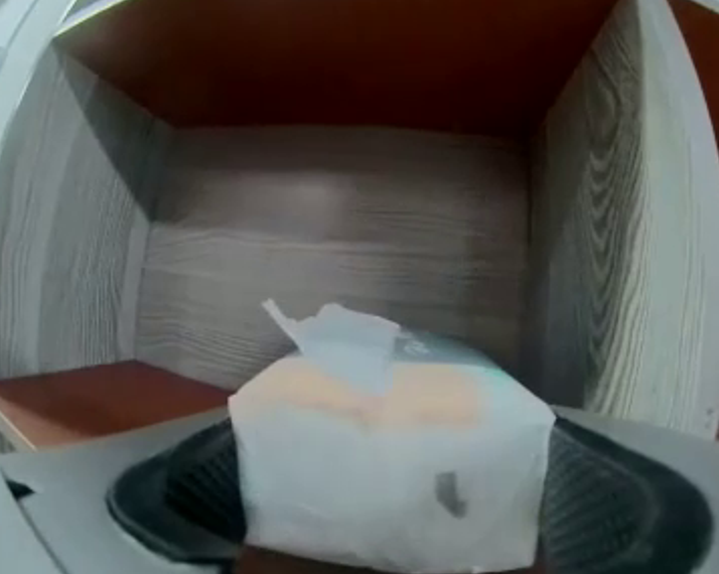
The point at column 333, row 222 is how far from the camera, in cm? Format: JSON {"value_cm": 20.1}
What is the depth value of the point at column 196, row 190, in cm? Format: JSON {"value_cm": 22.2}
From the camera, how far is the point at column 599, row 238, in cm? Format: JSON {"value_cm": 9.9}
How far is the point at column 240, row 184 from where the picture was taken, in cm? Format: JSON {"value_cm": 21.4}
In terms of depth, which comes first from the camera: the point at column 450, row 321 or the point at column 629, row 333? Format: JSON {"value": "point at column 629, row 333"}
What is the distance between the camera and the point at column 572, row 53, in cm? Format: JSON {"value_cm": 9.9}
